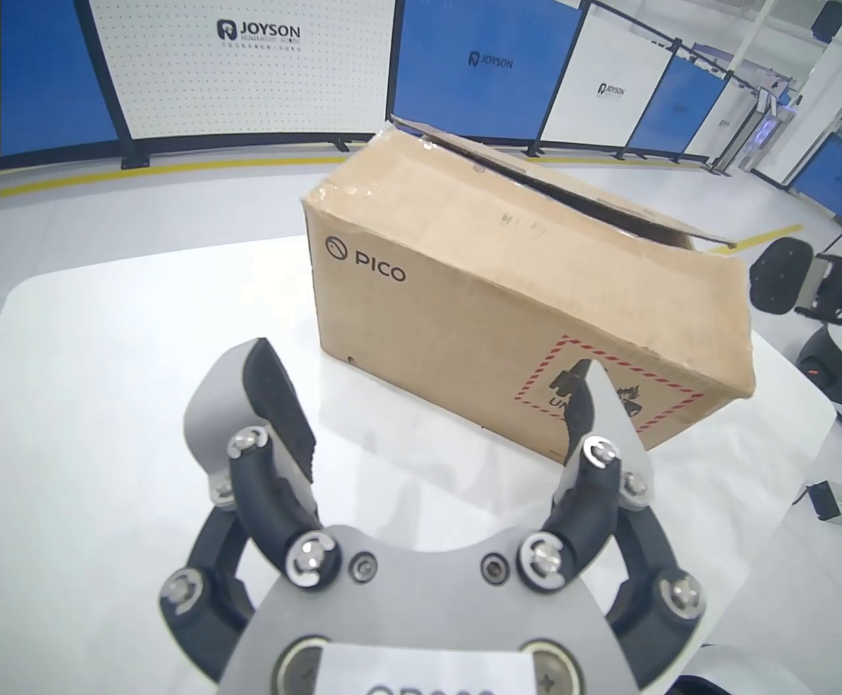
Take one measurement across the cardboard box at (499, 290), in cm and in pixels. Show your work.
True span: about 30.0 cm
Edges: (304, 209), (749, 395)
Span in the image = sqrt((749 - 304)^2 + (395 - 209)^2) = 482 px
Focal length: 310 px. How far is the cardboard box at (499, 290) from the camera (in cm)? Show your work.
Distance = focal length * true span / span in the image = 310 * 30.0 / 482 = 19.3 cm
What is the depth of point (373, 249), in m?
0.209
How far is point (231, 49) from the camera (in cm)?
142.2
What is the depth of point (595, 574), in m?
0.245
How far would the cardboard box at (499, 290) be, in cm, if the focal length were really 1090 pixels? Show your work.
Distance = focal length * true span / span in the image = 1090 * 30.0 / 482 = 67.8 cm
